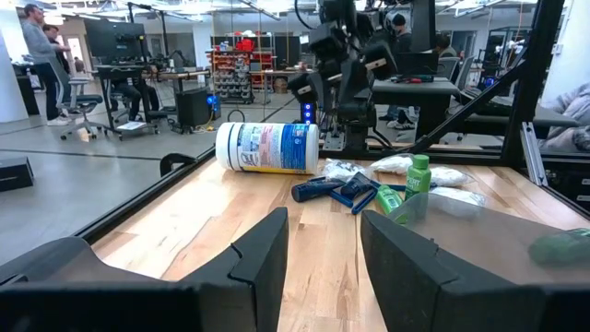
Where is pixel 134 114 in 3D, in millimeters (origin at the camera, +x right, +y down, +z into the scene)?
(-1894, -624, 3437)

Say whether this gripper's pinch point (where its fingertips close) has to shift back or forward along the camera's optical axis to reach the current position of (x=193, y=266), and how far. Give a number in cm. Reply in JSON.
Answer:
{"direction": "forward", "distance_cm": 18.9}

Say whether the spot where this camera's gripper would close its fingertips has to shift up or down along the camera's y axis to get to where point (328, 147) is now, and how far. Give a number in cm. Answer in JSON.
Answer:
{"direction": "up", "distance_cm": 6.0}

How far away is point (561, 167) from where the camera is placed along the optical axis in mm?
504

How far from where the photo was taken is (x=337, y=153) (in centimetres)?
55.0

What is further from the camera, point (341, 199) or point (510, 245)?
point (341, 199)

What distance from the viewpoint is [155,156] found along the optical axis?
254.1cm

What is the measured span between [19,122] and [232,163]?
4275 mm

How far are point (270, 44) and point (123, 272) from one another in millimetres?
3750

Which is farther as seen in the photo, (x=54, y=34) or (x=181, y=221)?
(x=54, y=34)

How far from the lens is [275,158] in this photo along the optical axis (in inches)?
17.90

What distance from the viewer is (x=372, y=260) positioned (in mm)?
92

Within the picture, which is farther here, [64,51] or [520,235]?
[64,51]

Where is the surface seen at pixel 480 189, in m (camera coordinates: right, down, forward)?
(0.261, 0.030, 0.422)

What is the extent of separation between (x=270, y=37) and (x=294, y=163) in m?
3.580

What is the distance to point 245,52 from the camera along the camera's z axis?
12.018 feet

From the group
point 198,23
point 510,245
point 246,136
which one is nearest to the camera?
point 510,245

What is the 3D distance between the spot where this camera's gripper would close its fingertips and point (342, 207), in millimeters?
285

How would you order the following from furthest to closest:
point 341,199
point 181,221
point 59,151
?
point 59,151
point 341,199
point 181,221

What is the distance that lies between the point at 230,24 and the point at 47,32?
1978 mm

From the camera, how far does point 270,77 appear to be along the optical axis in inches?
149.00

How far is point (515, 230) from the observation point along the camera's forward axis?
340 mm

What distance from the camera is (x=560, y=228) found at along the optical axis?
0.342 metres

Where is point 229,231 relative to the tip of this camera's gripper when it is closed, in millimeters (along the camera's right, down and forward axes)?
(-90, 55, 239)

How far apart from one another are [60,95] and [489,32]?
15.494 ft

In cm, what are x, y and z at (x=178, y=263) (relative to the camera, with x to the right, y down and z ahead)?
(-12.2, 9.7, 30.4)

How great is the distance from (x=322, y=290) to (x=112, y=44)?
372.8cm
